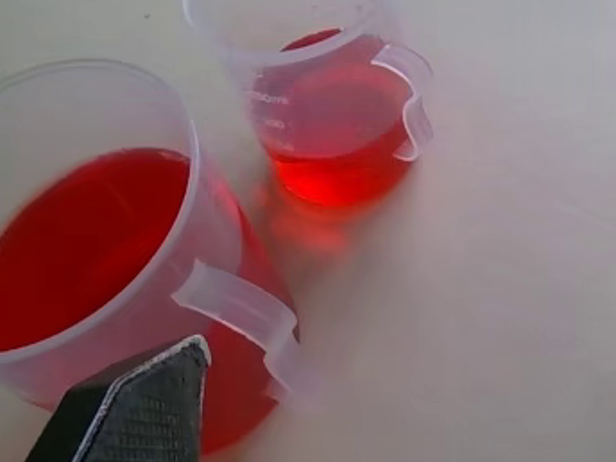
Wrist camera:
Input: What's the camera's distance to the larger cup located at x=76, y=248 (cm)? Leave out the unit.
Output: 22.8
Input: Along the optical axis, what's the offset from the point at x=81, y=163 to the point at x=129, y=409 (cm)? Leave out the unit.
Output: -15.2
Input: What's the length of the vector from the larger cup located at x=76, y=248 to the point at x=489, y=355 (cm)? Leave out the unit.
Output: 13.6
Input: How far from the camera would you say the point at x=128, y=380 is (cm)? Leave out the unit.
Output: 8.2
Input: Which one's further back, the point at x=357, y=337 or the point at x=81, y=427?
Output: point at x=357, y=337
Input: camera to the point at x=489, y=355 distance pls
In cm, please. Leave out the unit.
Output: 22.4
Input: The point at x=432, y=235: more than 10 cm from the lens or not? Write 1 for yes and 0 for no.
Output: 1
